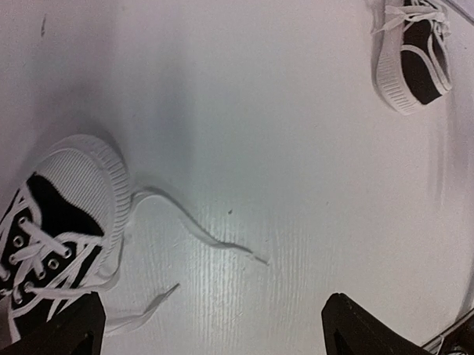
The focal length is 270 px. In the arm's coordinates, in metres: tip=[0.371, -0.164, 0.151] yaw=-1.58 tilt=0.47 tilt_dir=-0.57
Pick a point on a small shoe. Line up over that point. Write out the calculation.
Small shoe: at (60, 227)
Spot straight below the gripper: (174, 224)
Error right in the picture ~ -0.094 m
Error up in the picture ~ 0.007 m
Picture right, in the arm's axes = (cos(yaw), sin(yaw)) = (cos(-1.58), sin(-1.58)) = (-0.009, -1.000)
Picture up, in the arm's axes = (-sin(yaw), cos(yaw)) = (1.000, -0.009)
Move = error right * picture right + error up * picture up = -0.094 * (-0.009, -1.000) + 0.007 * (1.000, -0.009) = (0.008, 0.094) m
Goal = tip + move = (0.371, -0.164) + (0.008, 0.094) = (0.379, -0.070) m
Distance to move = sqrt(0.008**2 + 0.094**2) = 0.094 m
Lined up before the move (within 0.02 m)? 0.094 >= 0.02, so no
